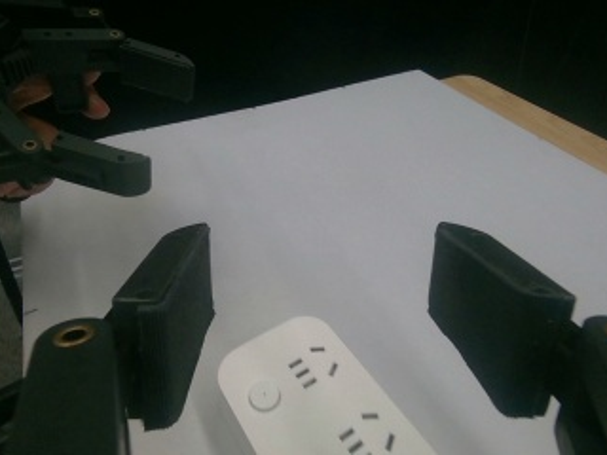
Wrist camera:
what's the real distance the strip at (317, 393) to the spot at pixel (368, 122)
0.341 m
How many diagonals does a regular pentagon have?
A regular pentagon has five diagonals.
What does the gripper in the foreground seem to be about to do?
Pick up the power strip
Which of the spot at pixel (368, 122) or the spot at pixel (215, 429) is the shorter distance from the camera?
the spot at pixel (215, 429)
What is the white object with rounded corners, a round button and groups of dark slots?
A power strip
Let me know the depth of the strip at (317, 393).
0.204 m
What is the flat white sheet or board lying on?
A wooden table
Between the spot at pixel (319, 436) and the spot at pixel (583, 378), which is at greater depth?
the spot at pixel (319, 436)
